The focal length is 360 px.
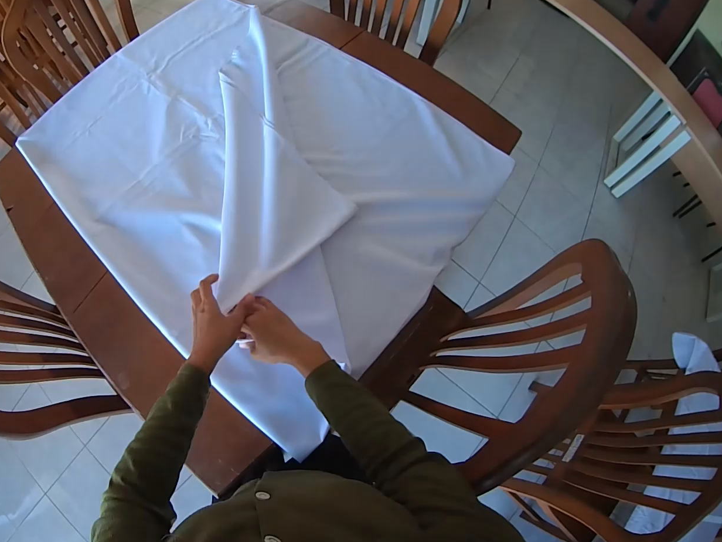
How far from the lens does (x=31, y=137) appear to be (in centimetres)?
58.0

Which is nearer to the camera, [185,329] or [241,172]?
[185,329]

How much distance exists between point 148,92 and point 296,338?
66.7 cm

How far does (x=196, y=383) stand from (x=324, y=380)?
0.154 meters

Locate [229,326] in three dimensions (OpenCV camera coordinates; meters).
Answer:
(-0.166, 0.072, 0.436)

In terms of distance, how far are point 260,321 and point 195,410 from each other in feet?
0.501

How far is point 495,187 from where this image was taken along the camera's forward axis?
0.698 meters

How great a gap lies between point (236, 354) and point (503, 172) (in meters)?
0.627

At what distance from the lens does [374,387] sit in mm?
872

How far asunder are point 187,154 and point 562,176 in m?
1.770

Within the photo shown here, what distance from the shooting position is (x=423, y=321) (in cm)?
93.1

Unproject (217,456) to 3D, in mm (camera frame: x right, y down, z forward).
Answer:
(-219, 309, 503)

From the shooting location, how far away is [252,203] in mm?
598

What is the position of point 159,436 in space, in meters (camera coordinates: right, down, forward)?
(-0.208, 0.184, 0.318)

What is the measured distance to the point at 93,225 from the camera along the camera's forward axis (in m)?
0.548

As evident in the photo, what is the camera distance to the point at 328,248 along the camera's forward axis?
0.608 m

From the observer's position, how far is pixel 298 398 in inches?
20.45

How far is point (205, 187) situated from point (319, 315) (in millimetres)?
312

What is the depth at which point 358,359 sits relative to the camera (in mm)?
566
